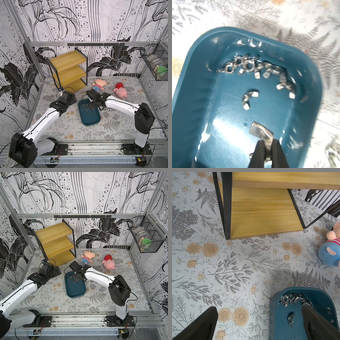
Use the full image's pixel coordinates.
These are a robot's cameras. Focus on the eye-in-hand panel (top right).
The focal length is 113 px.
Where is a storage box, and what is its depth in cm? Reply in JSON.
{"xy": [185, 112], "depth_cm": 15.2}
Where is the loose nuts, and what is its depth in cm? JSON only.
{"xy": [256, 68], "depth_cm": 18.4}
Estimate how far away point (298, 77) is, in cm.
17.8
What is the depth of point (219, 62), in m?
0.183
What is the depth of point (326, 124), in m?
0.193
